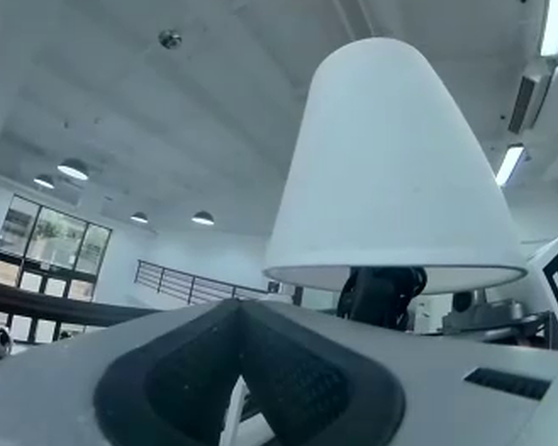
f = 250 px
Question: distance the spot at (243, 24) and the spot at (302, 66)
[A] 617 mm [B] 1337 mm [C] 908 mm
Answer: [C] 908 mm

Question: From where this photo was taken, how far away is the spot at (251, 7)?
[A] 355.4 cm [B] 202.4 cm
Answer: [B] 202.4 cm

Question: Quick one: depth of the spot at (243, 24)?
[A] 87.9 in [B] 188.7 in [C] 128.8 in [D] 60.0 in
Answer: [A] 87.9 in

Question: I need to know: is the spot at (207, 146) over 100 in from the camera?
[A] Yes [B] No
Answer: [A] Yes

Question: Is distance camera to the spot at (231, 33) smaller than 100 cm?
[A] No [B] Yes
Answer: [A] No

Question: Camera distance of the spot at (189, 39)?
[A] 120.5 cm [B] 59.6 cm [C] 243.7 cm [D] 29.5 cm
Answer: [C] 243.7 cm

